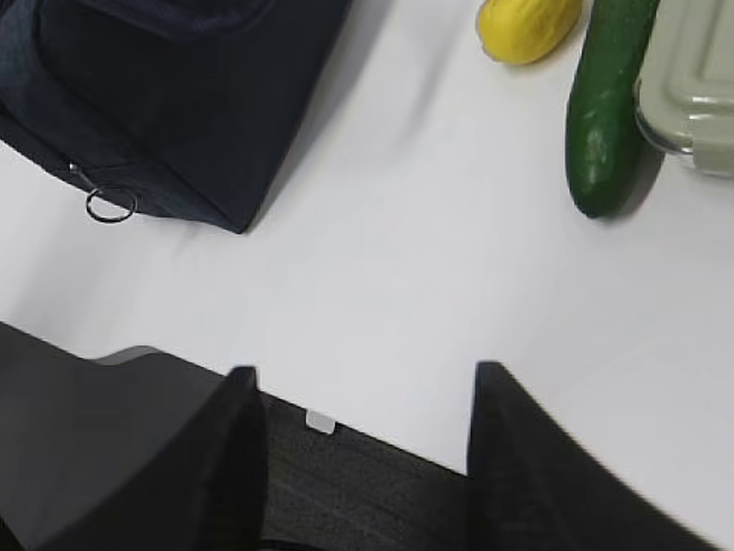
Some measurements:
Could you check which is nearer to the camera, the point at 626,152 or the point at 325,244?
Closer: the point at 626,152
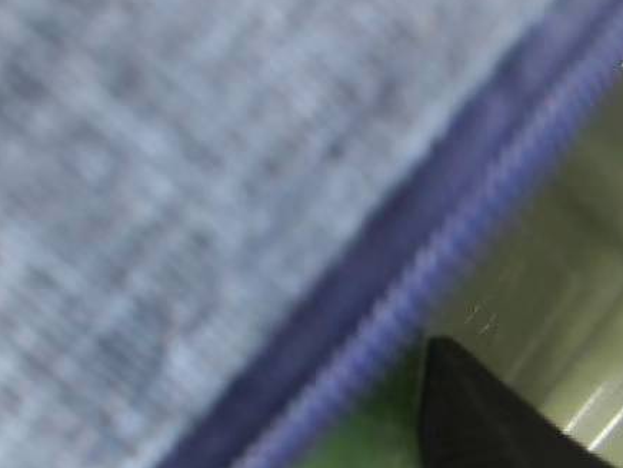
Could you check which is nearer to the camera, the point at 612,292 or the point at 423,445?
Closer: the point at 423,445
